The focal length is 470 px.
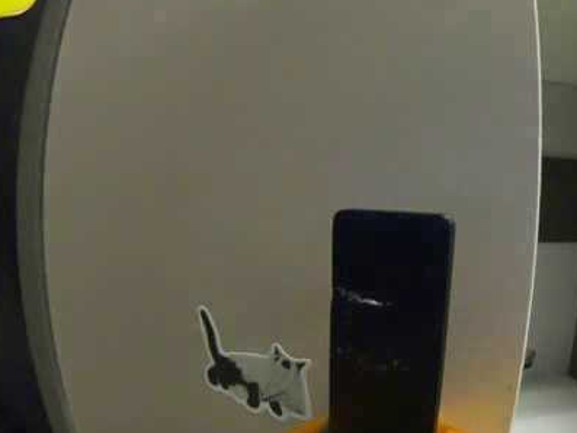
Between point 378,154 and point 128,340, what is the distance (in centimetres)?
11.8

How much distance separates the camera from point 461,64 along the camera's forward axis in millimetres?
134

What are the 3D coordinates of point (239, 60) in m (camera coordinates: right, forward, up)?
(-0.018, 0.147, 0.058)

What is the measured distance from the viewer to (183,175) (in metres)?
0.154

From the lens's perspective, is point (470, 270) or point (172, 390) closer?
point (470, 270)

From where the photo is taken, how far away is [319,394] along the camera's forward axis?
16.0cm

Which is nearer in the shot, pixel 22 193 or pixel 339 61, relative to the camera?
pixel 339 61

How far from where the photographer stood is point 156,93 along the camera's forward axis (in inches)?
6.12

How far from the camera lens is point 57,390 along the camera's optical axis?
17.3cm

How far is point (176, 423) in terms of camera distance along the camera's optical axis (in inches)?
6.33

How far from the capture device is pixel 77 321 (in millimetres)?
170

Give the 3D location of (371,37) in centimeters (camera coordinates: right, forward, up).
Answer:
(2.5, 13.7, 6.5)

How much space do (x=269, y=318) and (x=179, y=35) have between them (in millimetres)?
117

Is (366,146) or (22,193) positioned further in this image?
(22,193)

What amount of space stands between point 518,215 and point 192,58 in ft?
0.398

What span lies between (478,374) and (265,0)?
0.158 metres

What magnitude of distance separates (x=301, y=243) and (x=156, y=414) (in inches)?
3.88

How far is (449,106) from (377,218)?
0.060 metres

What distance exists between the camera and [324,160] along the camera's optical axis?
0.459 ft

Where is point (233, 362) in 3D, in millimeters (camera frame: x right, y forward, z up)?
(-21, 156, -58)

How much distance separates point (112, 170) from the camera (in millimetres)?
162
